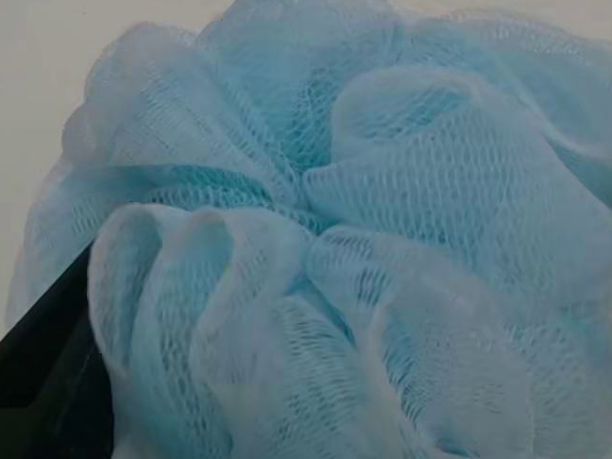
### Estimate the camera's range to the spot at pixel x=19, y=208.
24.0cm

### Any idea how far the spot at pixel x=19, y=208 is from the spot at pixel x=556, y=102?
20.8cm

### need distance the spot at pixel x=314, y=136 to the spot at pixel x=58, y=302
4.6cm

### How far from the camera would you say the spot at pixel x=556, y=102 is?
9.5cm

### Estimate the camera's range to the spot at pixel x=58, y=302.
9.2cm

